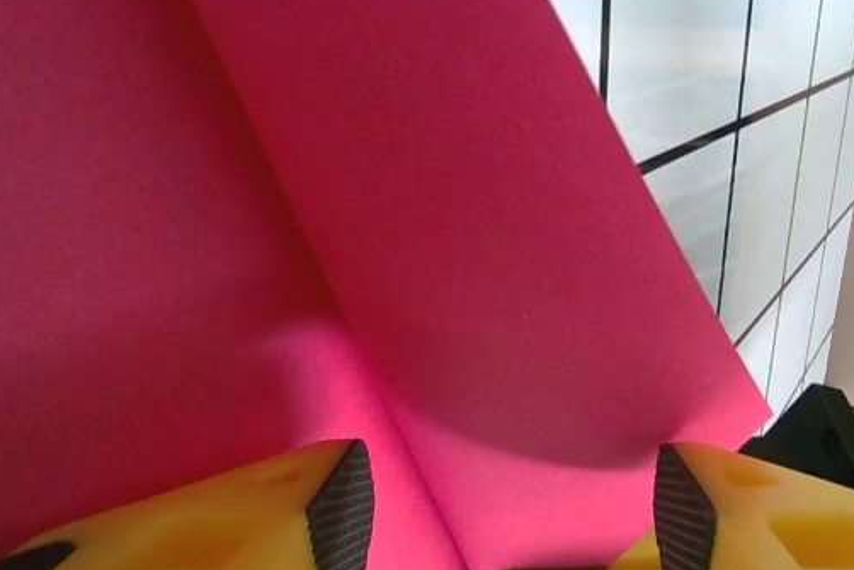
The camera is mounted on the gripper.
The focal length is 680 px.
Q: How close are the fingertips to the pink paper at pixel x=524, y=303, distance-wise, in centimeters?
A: about 2.4 centimeters
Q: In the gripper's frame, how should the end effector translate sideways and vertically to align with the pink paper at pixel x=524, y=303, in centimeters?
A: 0.1 centimeters to the right, 2.2 centimeters up
